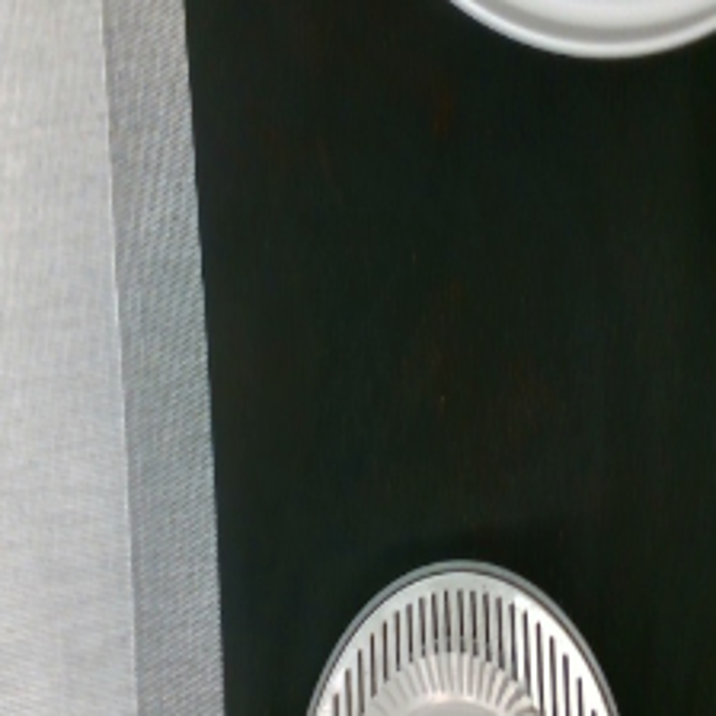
The surface at x=263, y=196 and the surface at x=340, y=286 sit about 0.049 metres from each other.
The surface at x=78, y=260 lies at roughly 0.390 metres from the camera.
The distance from the camera to the surface at x=263, y=196 is 0.390 metres.
The surface at x=340, y=286 lies at roughly 0.386 metres from the camera.
The surface at x=602, y=206 lies at roughly 0.386 metres from the camera.
The estimated distance from the surface at x=1, y=199 to the surface at x=196, y=49 is 0.108 metres.
The range from the camera to the surface at x=1, y=199 is 0.393 metres.
The distance of the surface at x=23, y=506 from the surface at x=602, y=206 is about 0.297 metres.
